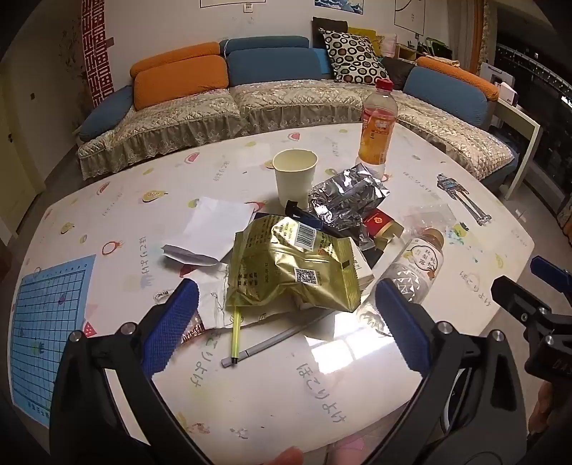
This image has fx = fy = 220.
In the wrist camera's frame, what's the left/right, up/down and forward/back translation from the paper cup at (295,183) to the yellow-green pen at (235,351)? Measure in cm. No need to be exact.
left by 7 cm, down by 20 cm, back by 12 cm

Is the 10 cm opening of the gripper wide enough for the paper cup?
yes

